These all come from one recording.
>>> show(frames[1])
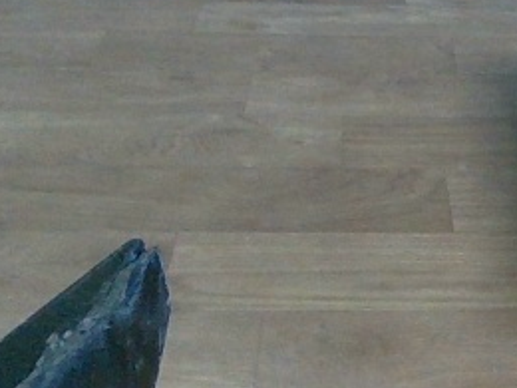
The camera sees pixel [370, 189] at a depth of 95cm.
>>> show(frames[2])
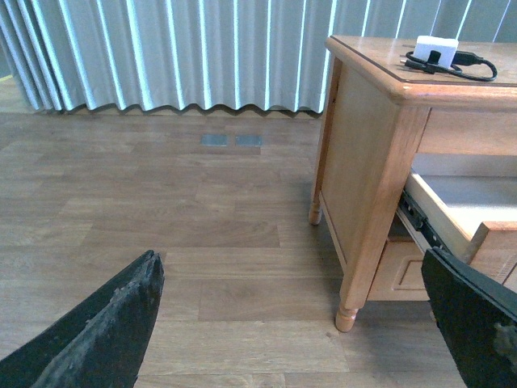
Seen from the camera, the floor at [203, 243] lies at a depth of 90cm.
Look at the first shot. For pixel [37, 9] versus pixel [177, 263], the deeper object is pixel [37, 9].
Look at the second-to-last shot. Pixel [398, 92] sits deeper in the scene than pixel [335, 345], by 35cm.
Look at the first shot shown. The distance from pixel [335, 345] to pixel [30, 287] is 32cm.
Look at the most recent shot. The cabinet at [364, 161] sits 53cm from the camera.
